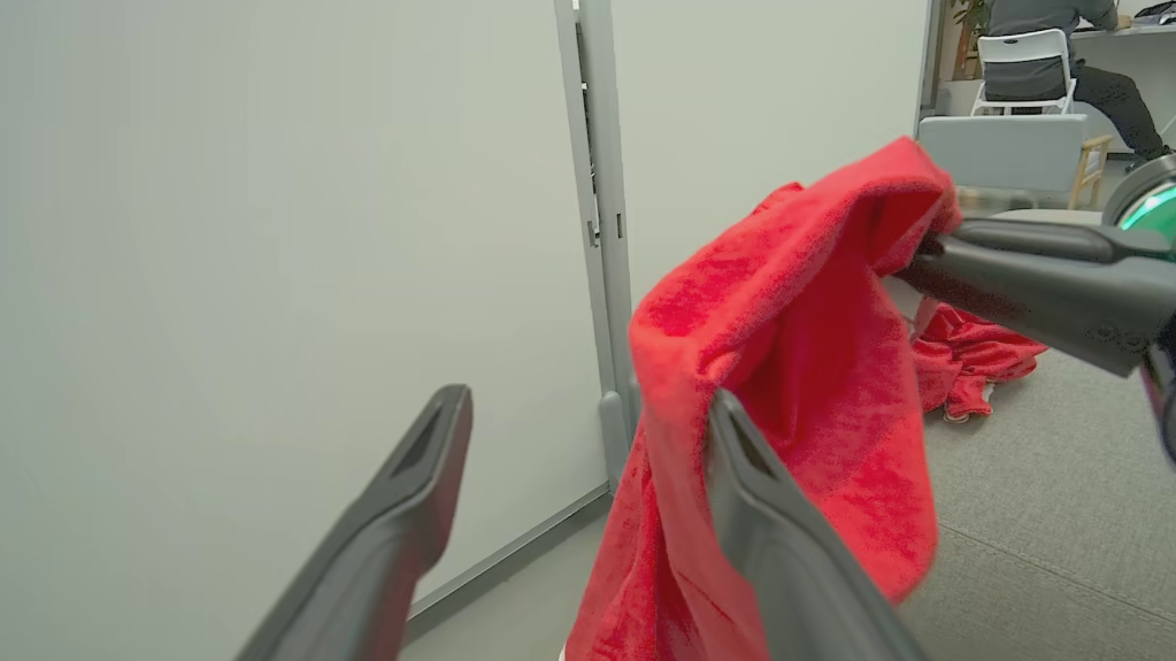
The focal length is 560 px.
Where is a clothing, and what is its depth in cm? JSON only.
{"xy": [1105, 89], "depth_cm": 250.5}
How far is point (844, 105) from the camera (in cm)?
106.8
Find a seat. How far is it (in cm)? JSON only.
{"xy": [1034, 152], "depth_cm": 214.3}
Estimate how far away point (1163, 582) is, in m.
0.34
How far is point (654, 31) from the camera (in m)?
0.74
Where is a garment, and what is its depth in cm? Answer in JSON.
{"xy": [799, 347], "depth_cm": 14.0}
